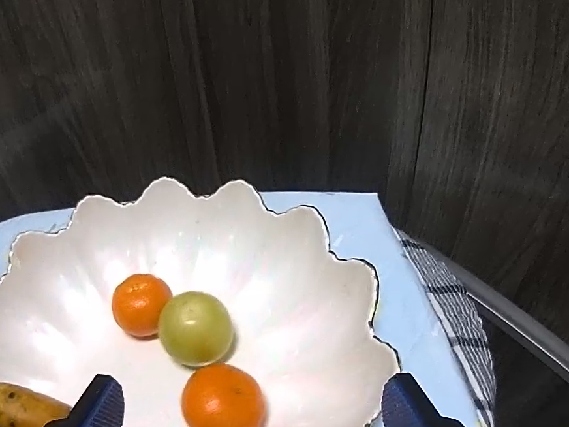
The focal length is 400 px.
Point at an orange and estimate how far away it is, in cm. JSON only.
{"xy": [222, 401], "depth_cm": 20.4}
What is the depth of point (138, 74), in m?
0.514
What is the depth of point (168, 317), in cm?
24.4
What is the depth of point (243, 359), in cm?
26.4
